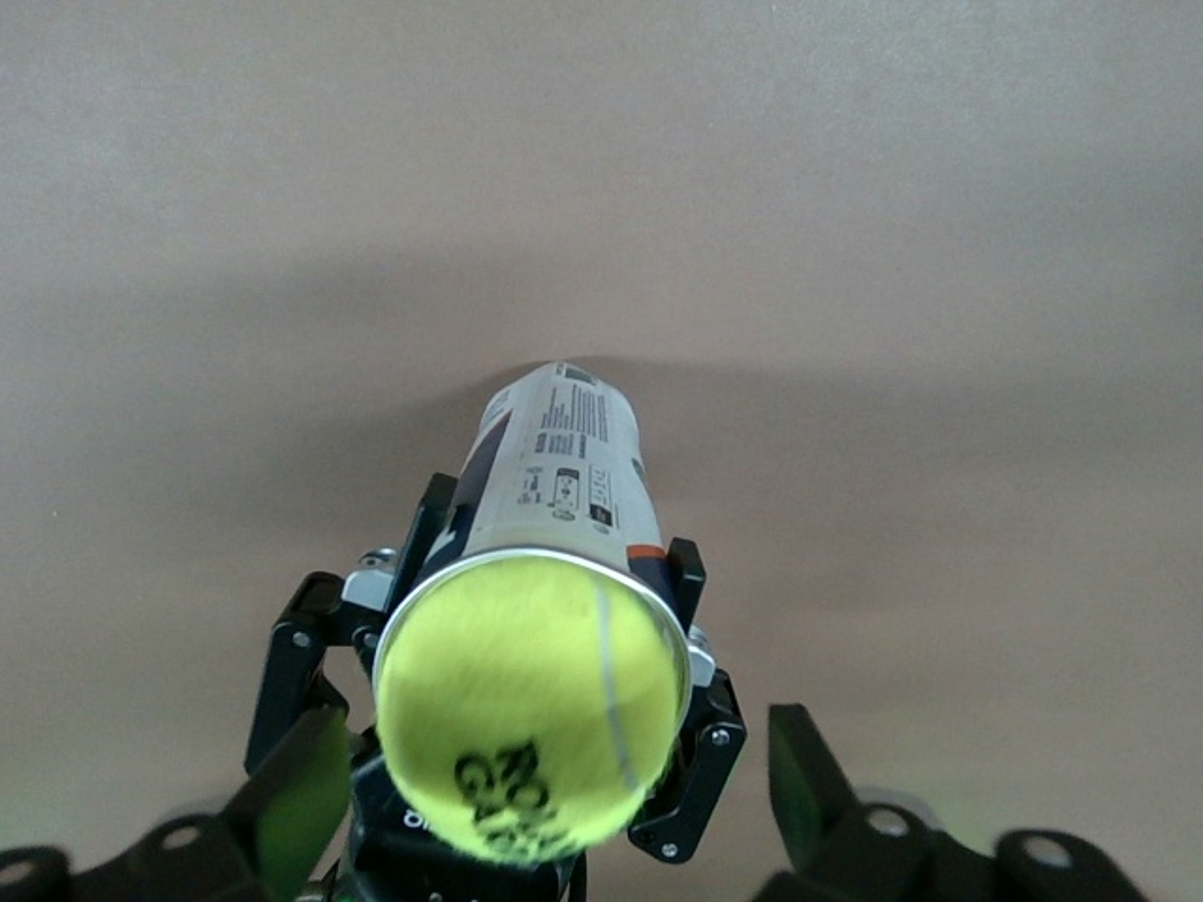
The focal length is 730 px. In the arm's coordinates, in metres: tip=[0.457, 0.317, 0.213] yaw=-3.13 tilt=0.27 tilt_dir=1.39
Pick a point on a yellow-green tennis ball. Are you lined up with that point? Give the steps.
Yellow-green tennis ball: pixel (529, 681)
Where the gripper would land: (557, 718)
Gap right in the image ≈ -0.006 m
Gap up in the image ≈ 0.014 m
Image right, in the arm's axes = (cos(yaw), sin(yaw)) = (cos(-3.13), sin(-3.13)) = (-1.000, -0.012)
Image up, in the arm's axes = (-sin(yaw), cos(yaw)) = (0.012, -1.000)
Move = gap right × image right + gap up × image up = -0.006 × (-1.000, -0.012) + 0.014 × (0.012, -1.000) = (0.006, -0.014) m
Target = tip + move = (0.457, 0.317) + (0.006, -0.014) = (0.463, 0.303) m
Length of the move = √(0.006² + (-0.014)²) = 0.015 m
Lined up (within 0.02 m)? 0.015 < 0.02, so yes
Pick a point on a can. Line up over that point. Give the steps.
Can: pixel (553, 483)
Where the gripper would land: (557, 718)
Gap right in the image ≈ -0.005 m
Gap up in the image ≈ 0.037 m
Image right, in the arm's axes = (cos(yaw), sin(yaw)) = (cos(-3.13), sin(-3.13)) = (-1.000, -0.012)
Image up, in the arm's axes = (-sin(yaw), cos(yaw)) = (0.012, -1.000)
Move = gap right × image right + gap up × image up = -0.005 × (-1.000, -0.012) + 0.037 × (0.012, -1.000) = (0.005, -0.037) m
Target = tip + move = (0.457, 0.317) + (0.005, -0.037) = (0.462, 0.280) m
Length of the move = √(0.005² + (-0.037)²) = 0.037 m
Lined up to begin with (within 0.02 m)? 0.037 ≥ 0.02, so no
